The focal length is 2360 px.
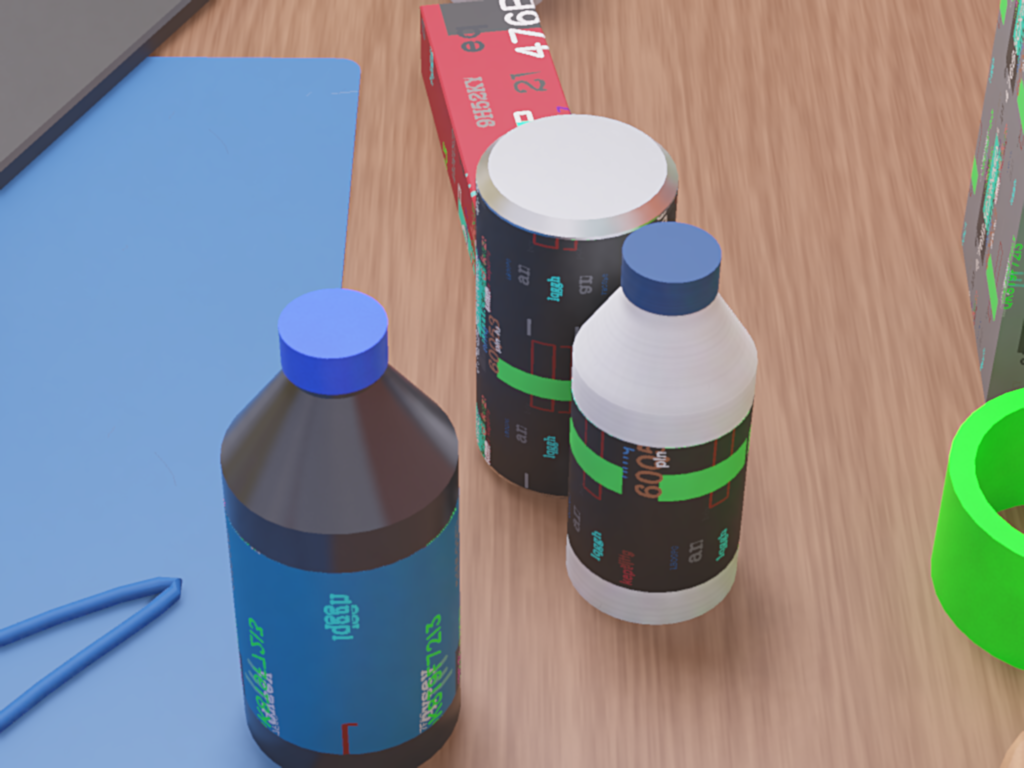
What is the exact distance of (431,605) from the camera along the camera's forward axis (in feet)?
2.261

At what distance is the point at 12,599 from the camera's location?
0.782 m

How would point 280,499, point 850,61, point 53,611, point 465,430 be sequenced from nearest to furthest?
point 280,499
point 53,611
point 465,430
point 850,61

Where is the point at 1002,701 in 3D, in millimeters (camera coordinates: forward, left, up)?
(755, -157, -102)

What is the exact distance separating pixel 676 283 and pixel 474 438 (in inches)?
6.51

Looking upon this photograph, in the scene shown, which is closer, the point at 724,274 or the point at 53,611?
the point at 53,611

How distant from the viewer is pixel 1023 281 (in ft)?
2.700

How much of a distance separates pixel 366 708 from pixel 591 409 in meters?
0.116

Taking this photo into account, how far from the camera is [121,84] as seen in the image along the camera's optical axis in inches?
39.82

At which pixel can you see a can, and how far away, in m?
(551, 275), 0.754 m

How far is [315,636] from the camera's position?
681mm

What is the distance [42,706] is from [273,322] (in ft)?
0.657

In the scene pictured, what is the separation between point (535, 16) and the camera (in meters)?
0.994

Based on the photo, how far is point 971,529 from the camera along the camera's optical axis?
29.60 inches

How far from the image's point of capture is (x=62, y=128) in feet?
3.210

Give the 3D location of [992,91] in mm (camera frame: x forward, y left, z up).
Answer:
(875, -178, 109)

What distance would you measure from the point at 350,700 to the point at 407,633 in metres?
0.029

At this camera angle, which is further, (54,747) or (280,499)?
(54,747)
